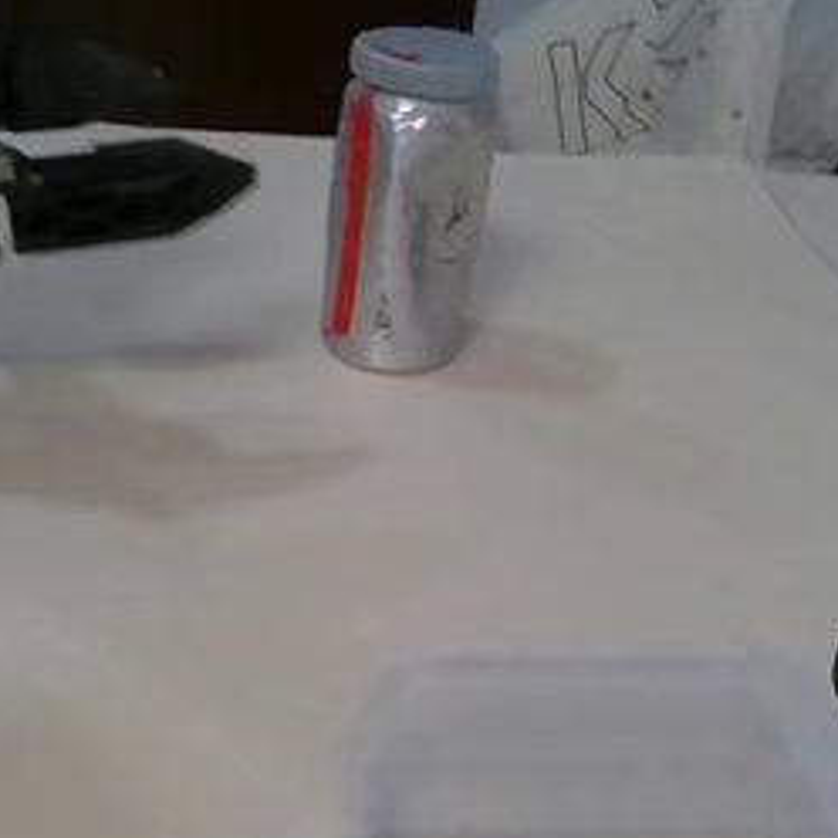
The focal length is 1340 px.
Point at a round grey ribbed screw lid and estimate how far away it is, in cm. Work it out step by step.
Position in the image: (444, 65)
Opposite edges: (353, 64), (498, 64)
Size in the image = 498 - 353 = 145 px
Real size ≈ 4.7 cm
Depth = focal length × real size / size in the image = 1340 × 4.7 / 145 = 43.4 cm
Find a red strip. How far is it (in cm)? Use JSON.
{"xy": [363, 109], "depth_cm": 43.4}
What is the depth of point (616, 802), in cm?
31.1
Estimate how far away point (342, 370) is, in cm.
47.8
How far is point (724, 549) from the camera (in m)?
0.406
